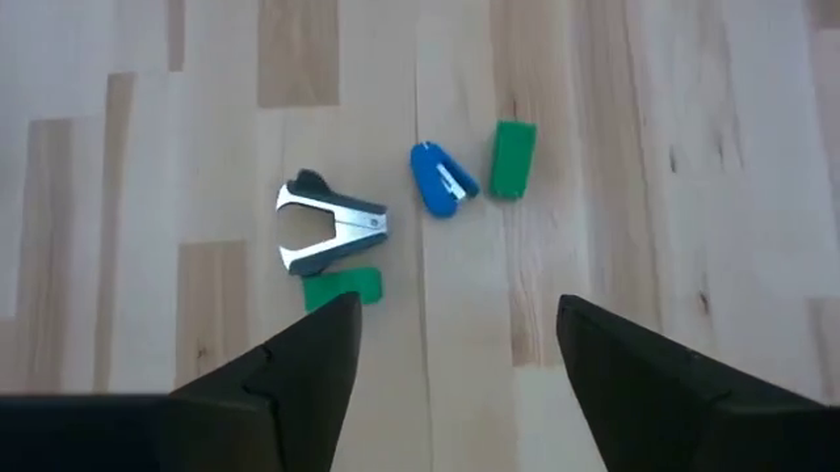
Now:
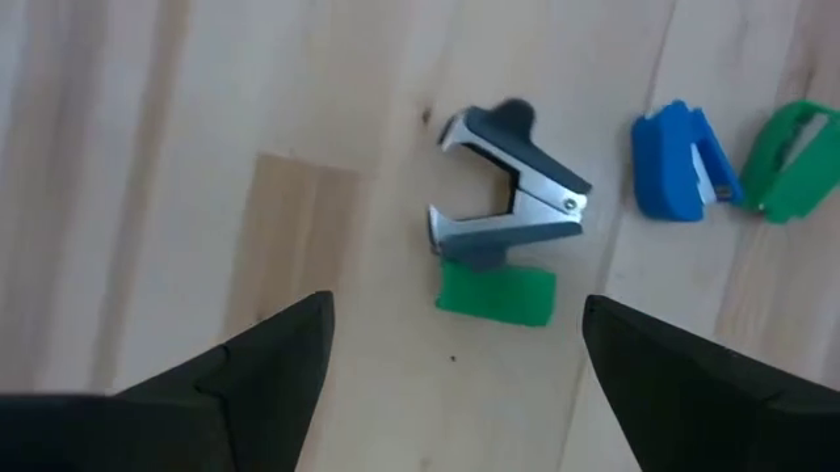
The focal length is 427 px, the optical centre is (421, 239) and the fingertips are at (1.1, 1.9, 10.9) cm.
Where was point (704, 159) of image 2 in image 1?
[450, 172]
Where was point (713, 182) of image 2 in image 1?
[461, 185]
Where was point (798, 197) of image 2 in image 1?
[512, 179]
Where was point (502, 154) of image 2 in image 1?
[318, 203]
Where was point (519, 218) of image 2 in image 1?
[340, 239]
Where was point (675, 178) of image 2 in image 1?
[430, 190]
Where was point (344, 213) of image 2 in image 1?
[240, 266]
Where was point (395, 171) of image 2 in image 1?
[266, 231]
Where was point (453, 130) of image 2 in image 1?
[279, 197]
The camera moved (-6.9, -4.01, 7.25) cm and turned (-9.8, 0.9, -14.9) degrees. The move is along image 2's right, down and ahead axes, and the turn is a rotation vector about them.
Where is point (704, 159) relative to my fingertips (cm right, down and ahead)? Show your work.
In image 1: (450, 172)
Lens distortion: small
Without the rotation = (450, 172) rotated by (9.8, -0.9, 14.9) degrees = (471, 105)
Disparity in x = 471 - 704 = -233 px
Pixels from centre = 471 - 421 = 50 px
Depth = (focal length * move right - pixels from centre * move ahead) / disparity = (427 * (-6.9) - 50 * 7.25) / (-233) = (-2946.3 - 362.5) / (-233) = -3308.8 / (-233) = 14.2 cm
Right of the camera = (x - centre x) * depth / focal length = (704 - 421) * 14.2 / 427 = 9.4 cm
Down from the camera = (y - centre y) * depth / focal length = (159 - 239) * 14.2 / 427 = -2.7 cm
From the fingertips = (right, down, depth) - fingertips = (9.4, -2.7, 14.2) - (1.1, 1.9, 10.9) = (8.3, -4.6, 3.3) cm
Between the fingers? no
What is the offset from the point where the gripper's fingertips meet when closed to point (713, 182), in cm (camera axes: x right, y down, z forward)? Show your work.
In image 1: (461, 185)
Lens distortion: small
Without the rotation = (461, 185) rotated by (9.8, -0.9, 14.9) degrees = (478, 121)
Disparity in x = 478 - 713 = -235 px
Pixels from centre = 478 - 421 = 57 px
Depth = (focal length * move right - pixels from centre * move ahead) / disparity = (427 * (-6.9) - 57 * 7.25) / (-235) = (-2946.3 - 413.25) / (-235) = -3359.55 / (-235) = 14.3 cm
Right of the camera = (x - centre x) * depth / focal length = (713 - 421) * 14.3 / 427 = 9.8 cm
Down from the camera = (y - centre y) * depth / focal length = (182 - 239) * 14.3 / 427 = -1.9 cm
From the fingertips = (right, down, depth) - fingertips = (9.8, -1.9, 14.3) - (1.1, 1.9, 10.9) = (8.7, -3.8, 3.4) cm
Between the fingers? no
